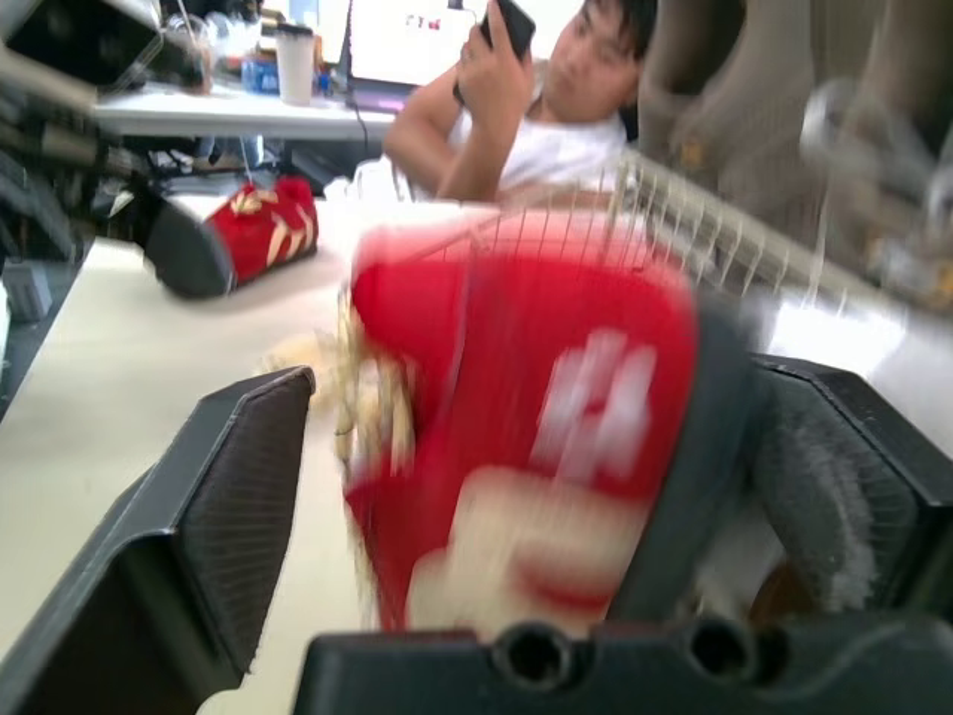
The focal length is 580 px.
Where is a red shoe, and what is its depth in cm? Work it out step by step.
Location: (265, 230)
Opposite edges: (251, 185), (285, 265)
Apparent size = sqrt((285 - 251)^2 + (265 - 185)^2) = 87 px
True size ≈ 7.2 cm
Distance from the camera = focal length * true size / apparent size = 580 * 7.2 / 87 = 48.0 cm
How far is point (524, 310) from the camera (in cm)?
8.9
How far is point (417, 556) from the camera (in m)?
0.097
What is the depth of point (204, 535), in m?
0.063
